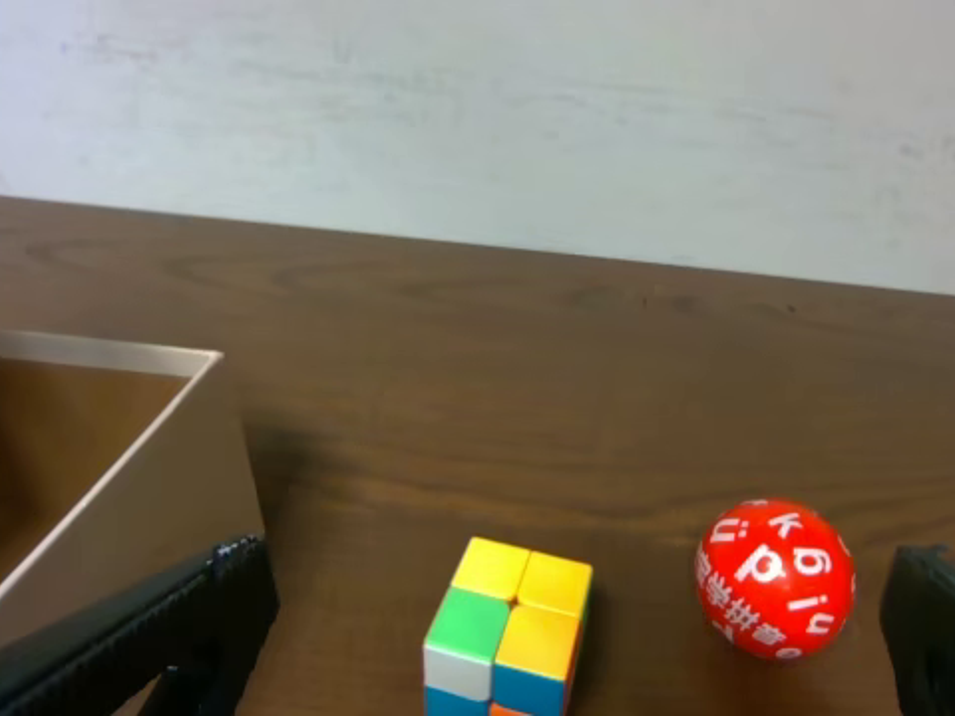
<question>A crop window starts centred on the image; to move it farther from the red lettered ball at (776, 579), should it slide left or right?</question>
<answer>left</answer>
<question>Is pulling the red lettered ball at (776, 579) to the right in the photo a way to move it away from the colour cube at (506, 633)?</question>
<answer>yes</answer>
